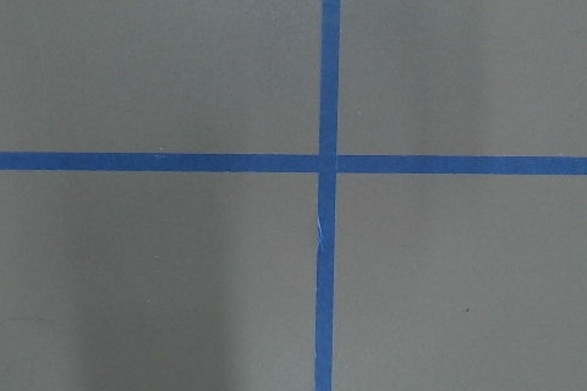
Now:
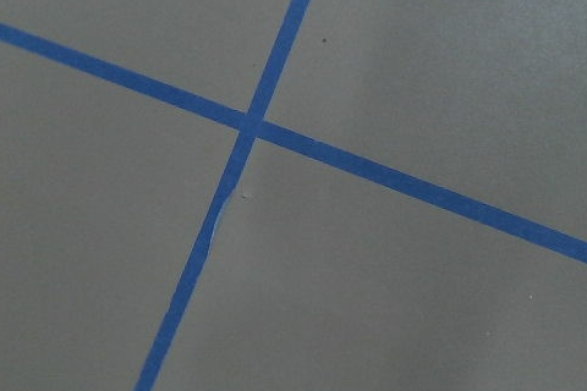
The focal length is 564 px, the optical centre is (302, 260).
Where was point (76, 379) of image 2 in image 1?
out of view
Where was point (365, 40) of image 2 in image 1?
out of view
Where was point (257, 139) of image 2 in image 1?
out of view
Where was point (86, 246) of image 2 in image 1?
out of view
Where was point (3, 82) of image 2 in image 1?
out of view
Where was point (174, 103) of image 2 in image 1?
out of view
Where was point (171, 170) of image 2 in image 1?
out of view
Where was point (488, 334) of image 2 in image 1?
out of view
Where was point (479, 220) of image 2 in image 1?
out of view
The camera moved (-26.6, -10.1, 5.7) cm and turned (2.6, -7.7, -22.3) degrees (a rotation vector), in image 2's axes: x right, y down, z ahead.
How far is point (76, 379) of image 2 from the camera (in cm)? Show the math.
Same point in image 1: out of view, so can't triangulate
Estimated depth: about 33.0 cm
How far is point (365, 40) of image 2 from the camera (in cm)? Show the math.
Same point in image 1: out of view, so can't triangulate
Estimated depth: about 30.6 cm
